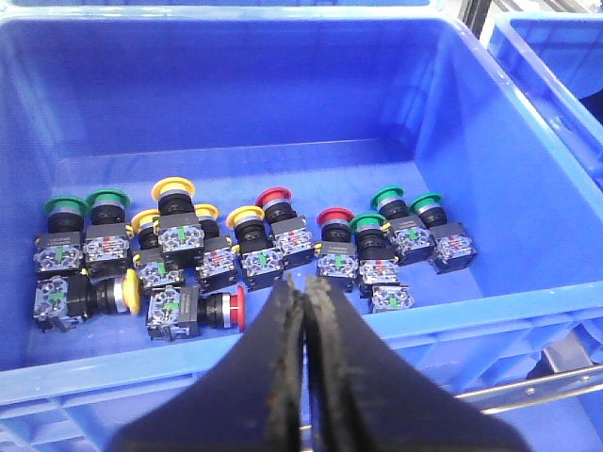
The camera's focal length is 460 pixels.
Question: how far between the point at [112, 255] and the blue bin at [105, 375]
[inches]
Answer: Looks like 7.9 in.

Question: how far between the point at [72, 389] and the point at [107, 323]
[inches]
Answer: Looks like 7.4 in.

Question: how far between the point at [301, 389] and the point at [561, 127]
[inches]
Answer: Looks like 15.6 in.

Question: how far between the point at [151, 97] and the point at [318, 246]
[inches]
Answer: Looks like 8.7 in.

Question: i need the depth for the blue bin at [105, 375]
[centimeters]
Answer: 21.0 cm, roughly.

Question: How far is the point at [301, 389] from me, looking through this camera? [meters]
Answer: The depth is 0.086 m.

